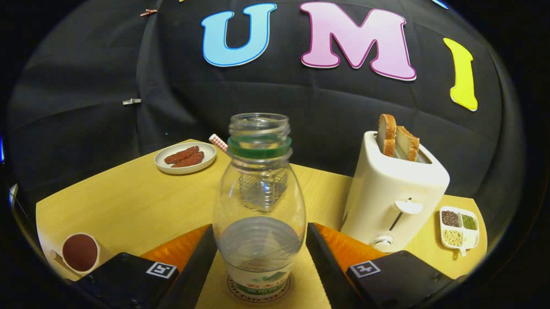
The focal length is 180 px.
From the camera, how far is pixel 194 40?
1.861ft

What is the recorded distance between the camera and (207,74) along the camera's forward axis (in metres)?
0.606

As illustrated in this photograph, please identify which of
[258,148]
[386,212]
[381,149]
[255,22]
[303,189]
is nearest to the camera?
[258,148]

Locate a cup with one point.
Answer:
[80,251]

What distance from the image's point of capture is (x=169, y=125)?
0.822 meters

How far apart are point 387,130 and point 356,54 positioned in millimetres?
345

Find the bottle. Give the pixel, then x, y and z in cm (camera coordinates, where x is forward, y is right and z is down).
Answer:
(260, 208), at (9.8, -0.8, 3.5)

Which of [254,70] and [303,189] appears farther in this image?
[254,70]

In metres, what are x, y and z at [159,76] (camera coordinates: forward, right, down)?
(0.736, -0.612, -0.485)

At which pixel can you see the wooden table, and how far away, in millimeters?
(139, 208), 287 millimeters

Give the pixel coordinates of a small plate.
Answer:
[185,158]

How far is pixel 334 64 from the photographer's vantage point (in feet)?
1.419

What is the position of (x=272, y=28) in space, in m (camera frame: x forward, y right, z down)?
(0.446, 0.001, -0.473)

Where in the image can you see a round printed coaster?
(259, 299)

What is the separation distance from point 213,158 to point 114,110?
2.604 ft

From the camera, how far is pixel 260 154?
0.304ft

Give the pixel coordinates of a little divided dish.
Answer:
(459, 227)

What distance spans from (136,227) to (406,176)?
0.423 m

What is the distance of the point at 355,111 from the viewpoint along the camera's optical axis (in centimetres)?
46.6

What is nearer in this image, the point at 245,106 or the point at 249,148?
the point at 249,148

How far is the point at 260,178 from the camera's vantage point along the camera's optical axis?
3.85 inches

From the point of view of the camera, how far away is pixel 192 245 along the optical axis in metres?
0.097

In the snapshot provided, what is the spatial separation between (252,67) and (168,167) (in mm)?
444
